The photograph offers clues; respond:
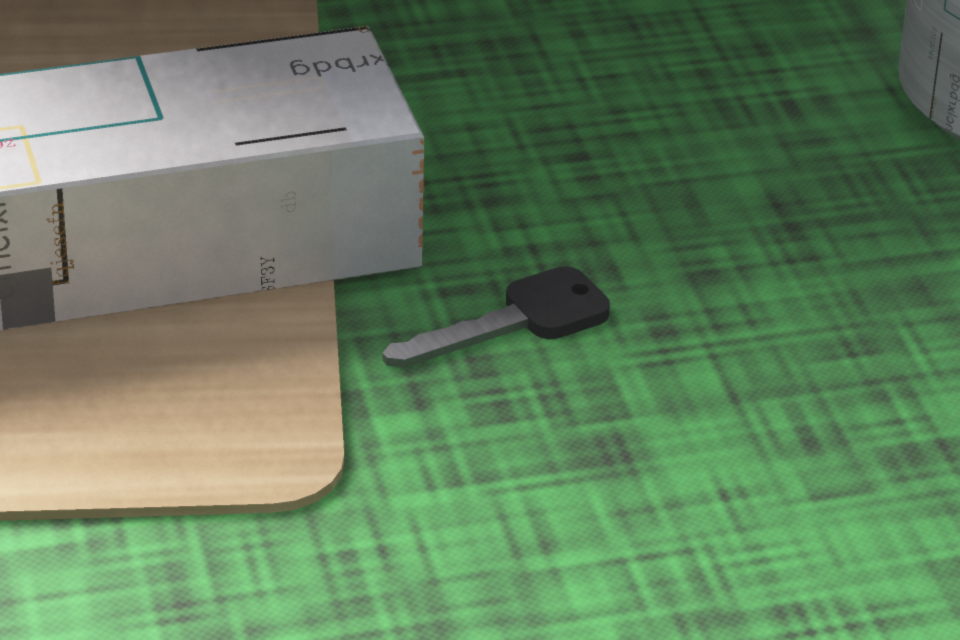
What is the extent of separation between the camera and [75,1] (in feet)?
2.45

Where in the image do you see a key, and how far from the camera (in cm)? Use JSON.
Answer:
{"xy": [528, 306], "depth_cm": 64.9}

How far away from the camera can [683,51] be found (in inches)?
29.15

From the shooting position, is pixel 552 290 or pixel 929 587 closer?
pixel 929 587

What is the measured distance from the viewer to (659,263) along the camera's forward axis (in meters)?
0.67

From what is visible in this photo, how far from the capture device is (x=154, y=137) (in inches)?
24.99

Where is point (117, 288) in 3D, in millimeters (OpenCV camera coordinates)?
(-78, -7, 639)

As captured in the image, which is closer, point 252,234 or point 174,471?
point 174,471

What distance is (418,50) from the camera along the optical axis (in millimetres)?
738

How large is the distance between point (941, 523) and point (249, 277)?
0.16m

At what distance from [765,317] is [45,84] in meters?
0.17

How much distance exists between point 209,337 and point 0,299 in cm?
4.5

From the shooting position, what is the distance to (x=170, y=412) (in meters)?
0.62

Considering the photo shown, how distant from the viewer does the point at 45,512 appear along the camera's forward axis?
1.943ft

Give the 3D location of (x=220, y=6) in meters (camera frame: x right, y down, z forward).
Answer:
(-0.065, -0.079, 0.747)

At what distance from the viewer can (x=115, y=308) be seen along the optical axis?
0.64m

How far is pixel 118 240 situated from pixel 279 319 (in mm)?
39

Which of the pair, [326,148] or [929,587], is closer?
[929,587]
